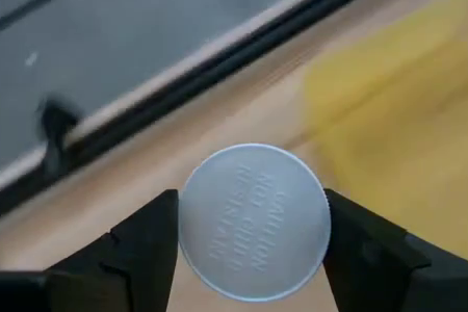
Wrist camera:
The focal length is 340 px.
Input: How wide do my fingers need to spread to hold the white round cap? [centimeters] Roughly is fine. Return JSON.
Output: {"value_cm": 4}
